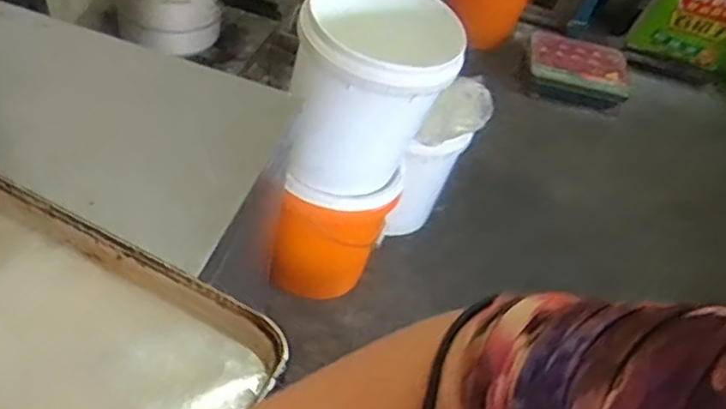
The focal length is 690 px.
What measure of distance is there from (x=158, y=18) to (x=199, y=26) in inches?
3.94

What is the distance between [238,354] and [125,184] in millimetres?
305

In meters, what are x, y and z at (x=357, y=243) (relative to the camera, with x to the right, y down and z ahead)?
(-0.021, 0.092, 1.646)

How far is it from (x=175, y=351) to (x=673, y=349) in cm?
38.2

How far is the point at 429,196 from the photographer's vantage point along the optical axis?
1982mm

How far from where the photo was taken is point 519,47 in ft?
8.708

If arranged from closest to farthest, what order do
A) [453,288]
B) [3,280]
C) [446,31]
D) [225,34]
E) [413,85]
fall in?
[3,280], [413,85], [446,31], [225,34], [453,288]

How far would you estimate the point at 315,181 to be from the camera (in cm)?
148.1

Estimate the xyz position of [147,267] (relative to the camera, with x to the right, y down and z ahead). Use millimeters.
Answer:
(-190, 55, 581)

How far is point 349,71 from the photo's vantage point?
123.6cm

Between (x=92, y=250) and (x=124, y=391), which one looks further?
(x=92, y=250)

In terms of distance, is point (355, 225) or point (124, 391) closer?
point (124, 391)

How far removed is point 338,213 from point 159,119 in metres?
0.743

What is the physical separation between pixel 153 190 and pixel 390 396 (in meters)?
0.495

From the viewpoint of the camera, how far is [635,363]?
11.15 inches

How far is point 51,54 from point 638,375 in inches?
33.89

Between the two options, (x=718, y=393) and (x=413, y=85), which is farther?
(x=413, y=85)

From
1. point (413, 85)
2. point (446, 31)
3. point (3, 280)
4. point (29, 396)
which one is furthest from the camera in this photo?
point (446, 31)

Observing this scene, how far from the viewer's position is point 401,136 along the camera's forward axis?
4.577 ft

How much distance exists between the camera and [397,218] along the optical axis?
2008 millimetres

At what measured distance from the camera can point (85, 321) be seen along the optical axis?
54.8 centimetres

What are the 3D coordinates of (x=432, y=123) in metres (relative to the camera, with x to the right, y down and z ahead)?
(0.162, -0.202, 1.768)

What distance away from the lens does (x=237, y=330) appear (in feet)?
1.862
